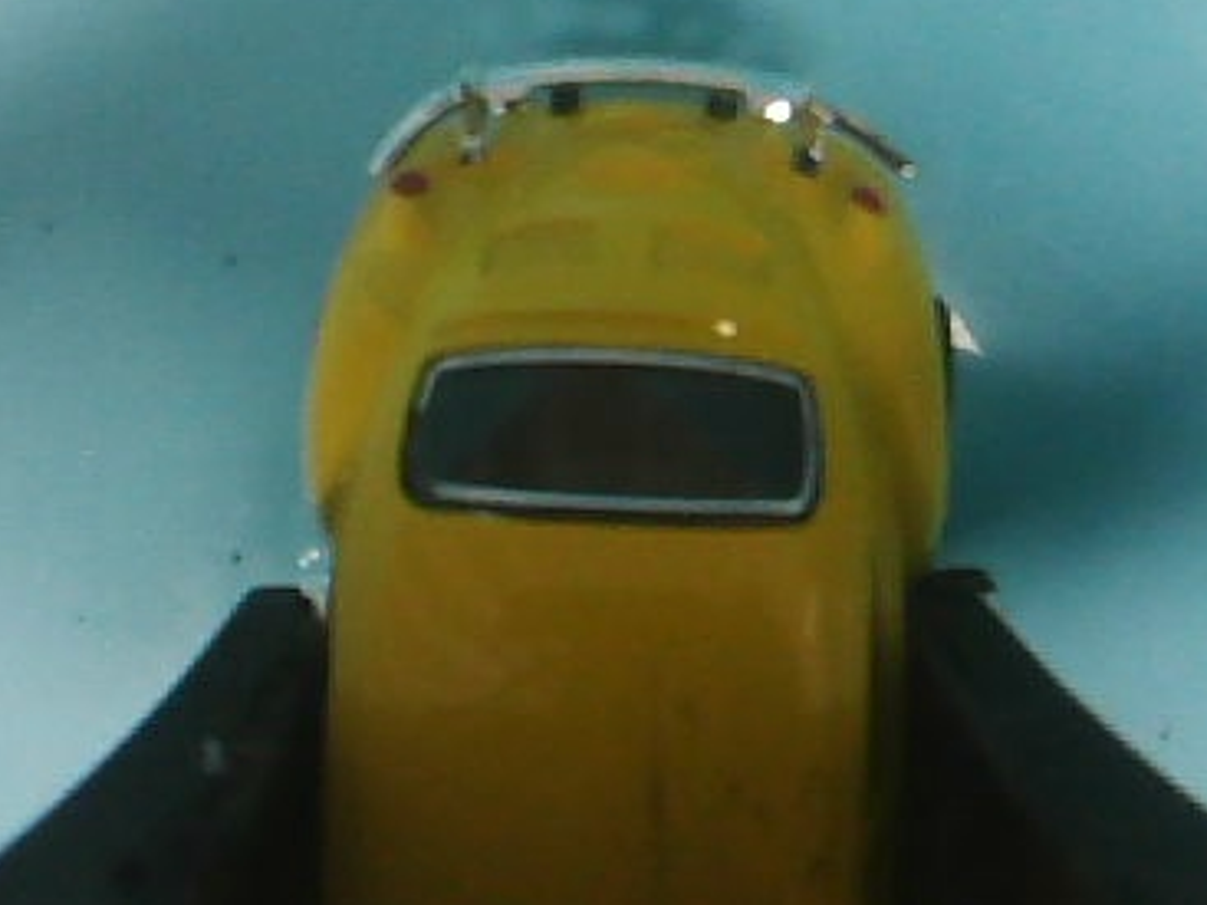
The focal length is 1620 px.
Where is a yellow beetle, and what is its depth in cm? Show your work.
Pixel: (629, 445)
Opposite edges: (332, 624), (901, 626)
Apparent size = sqrt((901 - 332)^2 + (626 - 624)^2) = 569 px
Real size ≈ 3.7 cm
Distance = focal length * real size / apparent size = 1620 * 3.7 / 569 = 10.5 cm
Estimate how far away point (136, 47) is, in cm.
14.0
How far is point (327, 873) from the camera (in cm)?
9.6
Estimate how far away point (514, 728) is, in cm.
9.7
